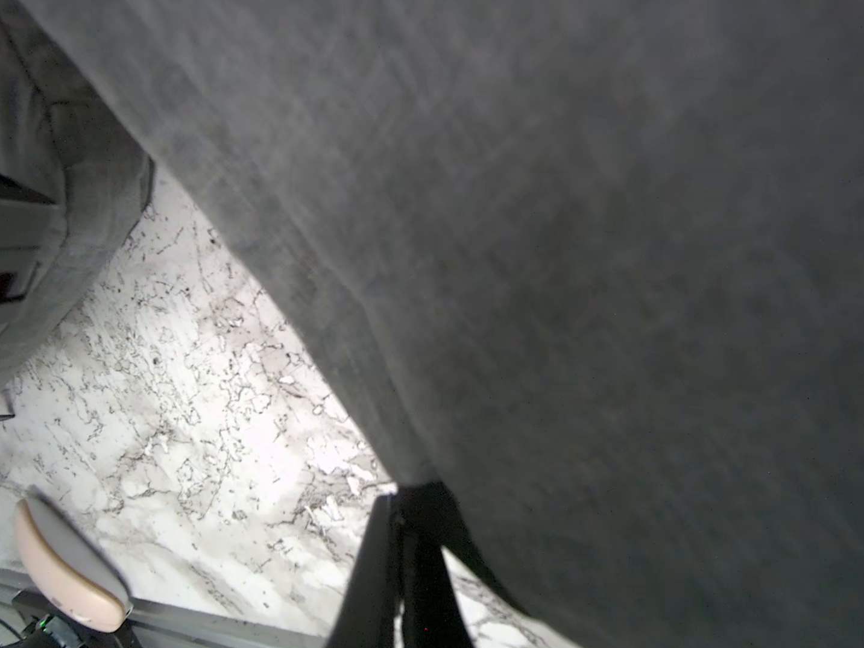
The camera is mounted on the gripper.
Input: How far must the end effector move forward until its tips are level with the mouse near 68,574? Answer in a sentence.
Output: In the pointing direction, the distance still to close between the jaws and the mouse near 68,574 is 10cm.
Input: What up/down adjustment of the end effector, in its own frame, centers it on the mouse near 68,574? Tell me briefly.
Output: Move 19cm down.
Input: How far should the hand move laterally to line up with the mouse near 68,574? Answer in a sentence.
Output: The left-right offset of the mouse near 68,574 with respect to the end effector is 23cm to the left.
